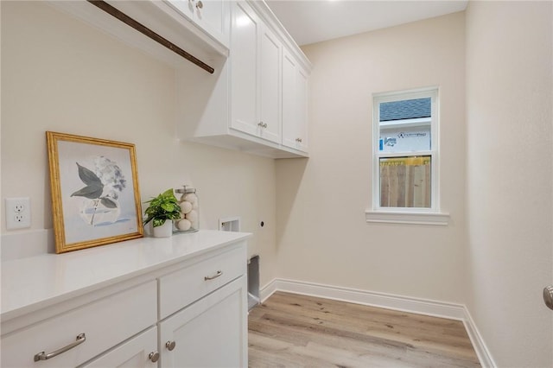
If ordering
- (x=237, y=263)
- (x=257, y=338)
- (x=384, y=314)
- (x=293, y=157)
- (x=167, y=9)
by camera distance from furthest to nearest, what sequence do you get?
(x=293, y=157) → (x=384, y=314) → (x=257, y=338) → (x=237, y=263) → (x=167, y=9)

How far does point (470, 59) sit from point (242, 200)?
86.0 inches

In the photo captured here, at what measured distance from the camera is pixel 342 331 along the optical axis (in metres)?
2.26

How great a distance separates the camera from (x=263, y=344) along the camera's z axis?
6.81ft

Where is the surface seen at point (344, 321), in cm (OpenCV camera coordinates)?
(57, 117, 242)

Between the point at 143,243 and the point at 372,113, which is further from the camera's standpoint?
the point at 372,113

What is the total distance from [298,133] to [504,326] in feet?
6.54

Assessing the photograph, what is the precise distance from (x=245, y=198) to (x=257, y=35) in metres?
1.30

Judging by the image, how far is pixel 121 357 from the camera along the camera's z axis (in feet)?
2.87

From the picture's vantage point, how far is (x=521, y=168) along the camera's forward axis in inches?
51.0

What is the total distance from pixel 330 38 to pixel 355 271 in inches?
93.1

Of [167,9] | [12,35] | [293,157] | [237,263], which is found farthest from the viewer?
[293,157]

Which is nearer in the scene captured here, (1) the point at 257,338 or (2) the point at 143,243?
(2) the point at 143,243

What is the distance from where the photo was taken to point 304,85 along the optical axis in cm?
289

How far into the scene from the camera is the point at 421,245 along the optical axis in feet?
8.55

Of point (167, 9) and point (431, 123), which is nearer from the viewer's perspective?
point (167, 9)

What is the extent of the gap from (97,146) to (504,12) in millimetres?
2162

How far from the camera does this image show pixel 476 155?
208 centimetres

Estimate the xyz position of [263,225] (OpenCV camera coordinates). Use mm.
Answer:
(-135, 414, 2887)

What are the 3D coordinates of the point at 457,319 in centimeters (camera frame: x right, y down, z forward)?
(157, 117, 247)

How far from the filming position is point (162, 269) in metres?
1.03

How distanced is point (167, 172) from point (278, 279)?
1952 millimetres

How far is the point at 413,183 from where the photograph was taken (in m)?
2.72
